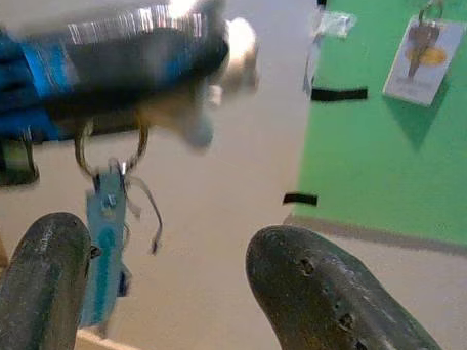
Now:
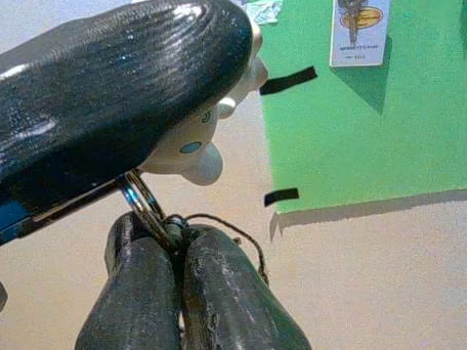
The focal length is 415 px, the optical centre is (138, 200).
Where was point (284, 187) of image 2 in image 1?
[305, 192]
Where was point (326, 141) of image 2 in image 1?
[357, 162]
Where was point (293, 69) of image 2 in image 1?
[347, 85]
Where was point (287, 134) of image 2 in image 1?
[323, 144]
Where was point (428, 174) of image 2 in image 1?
[445, 223]
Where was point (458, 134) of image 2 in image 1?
out of view
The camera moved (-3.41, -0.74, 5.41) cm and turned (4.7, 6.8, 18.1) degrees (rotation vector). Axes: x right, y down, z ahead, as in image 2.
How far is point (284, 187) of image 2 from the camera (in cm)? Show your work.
Same point in image 1: (305, 192)
Lens distortion: small
Without the rotation = (305, 192) rotated by (-4.7, -6.8, -18.1) degrees = (246, 183)
Shift in x = 246 - 284 = -38 px
Pixels from centre = 246 - 138 = 108 px
Depth = (focal length * move right - pixels from centre * move ahead) / shift = (415 * (-3.41) - 108 * 5.41) / (-38) = (-1415.15 - 584.28) / (-38) = -1999.43 / (-38) = 52.6 cm
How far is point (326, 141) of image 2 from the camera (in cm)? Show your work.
Same point in image 1: (357, 162)
Lens distortion: small
Without the rotation = (357, 162) rotated by (-4.7, -6.8, -18.1) degrees = (281, 142)
Shift in x = 281 - 326 = -45 px
Pixels from centre = 281 - 138 = 143 px
Depth = (focal length * move right - pixels from centre * move ahead) / shift = (415 * (-3.41) - 143 * 5.41) / (-45) = (-1415.15 - 773.63) / (-45) = -2188.78 / (-45) = 48.6 cm
